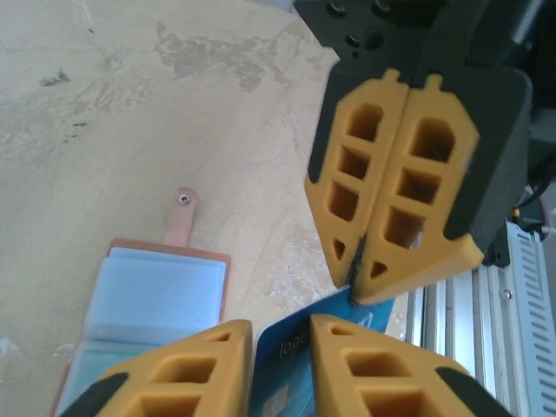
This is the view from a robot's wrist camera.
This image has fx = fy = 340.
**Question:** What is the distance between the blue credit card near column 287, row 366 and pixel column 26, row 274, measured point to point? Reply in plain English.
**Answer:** I get 26.7cm.

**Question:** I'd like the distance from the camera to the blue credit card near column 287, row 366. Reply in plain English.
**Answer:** 9.0cm from the camera.

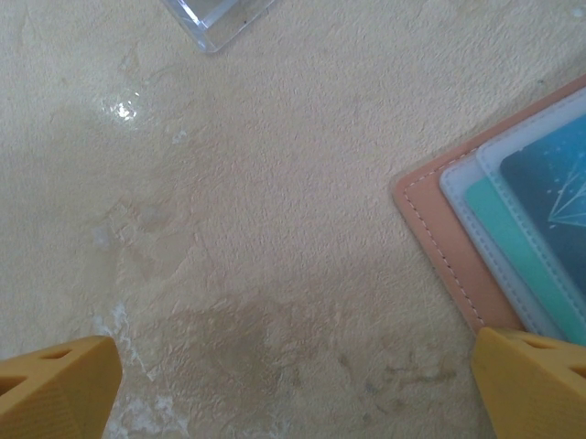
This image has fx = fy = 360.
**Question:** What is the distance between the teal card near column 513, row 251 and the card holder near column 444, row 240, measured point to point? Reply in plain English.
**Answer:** I get 1.7cm.

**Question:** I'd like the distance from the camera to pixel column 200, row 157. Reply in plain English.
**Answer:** 11.8cm from the camera.

